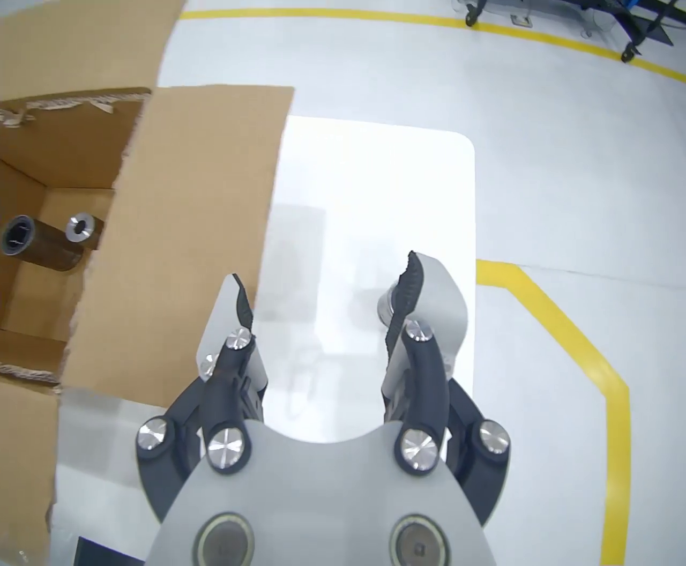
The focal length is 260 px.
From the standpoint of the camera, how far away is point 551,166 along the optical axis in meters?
1.034

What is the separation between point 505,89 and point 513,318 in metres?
1.144

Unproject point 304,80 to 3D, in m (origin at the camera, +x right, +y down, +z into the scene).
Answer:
(-0.136, -0.973, 1.242)

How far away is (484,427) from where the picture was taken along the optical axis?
0.069 meters

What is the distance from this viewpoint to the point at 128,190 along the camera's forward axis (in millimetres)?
175

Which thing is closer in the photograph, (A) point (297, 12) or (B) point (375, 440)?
(B) point (375, 440)

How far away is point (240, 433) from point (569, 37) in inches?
94.19

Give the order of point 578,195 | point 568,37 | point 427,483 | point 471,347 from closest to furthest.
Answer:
point 427,483 → point 471,347 → point 578,195 → point 568,37

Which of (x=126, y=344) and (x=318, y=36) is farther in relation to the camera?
(x=318, y=36)

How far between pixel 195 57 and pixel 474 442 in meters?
1.949

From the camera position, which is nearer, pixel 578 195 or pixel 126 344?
pixel 126 344

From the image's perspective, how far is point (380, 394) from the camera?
0.285m

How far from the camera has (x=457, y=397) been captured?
7.8 cm

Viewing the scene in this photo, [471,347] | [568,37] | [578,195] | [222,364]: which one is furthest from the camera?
[568,37]

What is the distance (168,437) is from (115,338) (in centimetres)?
12.1

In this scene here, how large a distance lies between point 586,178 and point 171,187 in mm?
1527

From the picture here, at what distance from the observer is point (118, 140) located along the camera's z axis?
254mm

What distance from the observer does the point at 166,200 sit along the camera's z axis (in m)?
0.169

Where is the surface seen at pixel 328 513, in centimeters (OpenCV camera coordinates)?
(0.0, 4.6, 4.6)

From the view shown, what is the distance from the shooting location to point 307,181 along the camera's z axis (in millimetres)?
357

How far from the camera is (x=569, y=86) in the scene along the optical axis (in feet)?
3.846

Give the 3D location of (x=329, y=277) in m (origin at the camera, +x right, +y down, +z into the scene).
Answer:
(-0.004, 0.005, 0.321)

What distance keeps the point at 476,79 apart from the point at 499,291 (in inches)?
43.30
